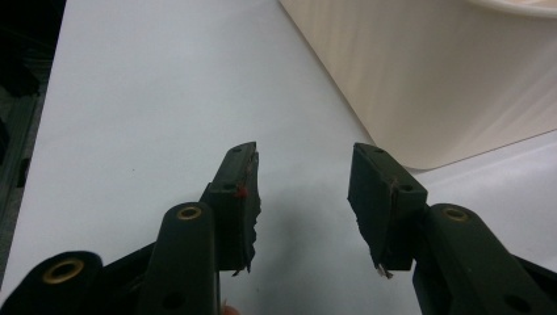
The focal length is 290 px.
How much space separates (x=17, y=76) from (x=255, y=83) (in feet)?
4.206

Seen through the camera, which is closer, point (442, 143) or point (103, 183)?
point (442, 143)

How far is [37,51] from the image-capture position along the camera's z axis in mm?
1071

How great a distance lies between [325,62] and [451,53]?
110mm

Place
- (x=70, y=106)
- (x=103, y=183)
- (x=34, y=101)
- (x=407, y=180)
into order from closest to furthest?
(x=407, y=180) → (x=103, y=183) → (x=70, y=106) → (x=34, y=101)

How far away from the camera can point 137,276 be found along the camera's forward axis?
0.215ft

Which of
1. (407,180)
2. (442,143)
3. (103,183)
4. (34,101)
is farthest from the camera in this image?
(34,101)

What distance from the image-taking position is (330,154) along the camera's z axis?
16.2 centimetres

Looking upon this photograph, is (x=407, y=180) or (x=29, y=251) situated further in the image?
(x=29, y=251)

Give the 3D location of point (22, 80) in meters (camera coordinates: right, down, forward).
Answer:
(-0.945, -0.285, 1.046)

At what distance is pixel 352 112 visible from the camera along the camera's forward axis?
0.587 feet

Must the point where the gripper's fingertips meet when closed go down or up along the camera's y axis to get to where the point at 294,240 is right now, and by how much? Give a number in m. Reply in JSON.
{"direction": "down", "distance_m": 0.037}

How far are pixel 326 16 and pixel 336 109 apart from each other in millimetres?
55

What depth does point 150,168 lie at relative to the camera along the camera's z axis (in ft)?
0.523

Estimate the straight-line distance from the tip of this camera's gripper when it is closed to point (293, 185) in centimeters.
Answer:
4.2

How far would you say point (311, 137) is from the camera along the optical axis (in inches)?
6.65

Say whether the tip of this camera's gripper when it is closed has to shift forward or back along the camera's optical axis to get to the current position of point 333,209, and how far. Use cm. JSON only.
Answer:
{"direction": "forward", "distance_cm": 3.1}

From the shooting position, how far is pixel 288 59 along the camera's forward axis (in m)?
0.210

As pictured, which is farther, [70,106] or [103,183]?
[70,106]

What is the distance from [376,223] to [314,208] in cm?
6.2

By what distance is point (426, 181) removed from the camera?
15.0 cm

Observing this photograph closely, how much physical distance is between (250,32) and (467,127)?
177mm

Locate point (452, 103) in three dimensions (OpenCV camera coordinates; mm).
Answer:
(65, -20, 106)

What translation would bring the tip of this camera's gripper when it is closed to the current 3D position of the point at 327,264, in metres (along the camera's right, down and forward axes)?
(0.012, 0.046, 0.016)

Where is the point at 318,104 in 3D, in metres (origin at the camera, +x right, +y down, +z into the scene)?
(0.026, -0.034, 0.184)

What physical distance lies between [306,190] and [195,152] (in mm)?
68

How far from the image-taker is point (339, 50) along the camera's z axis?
6.43 inches
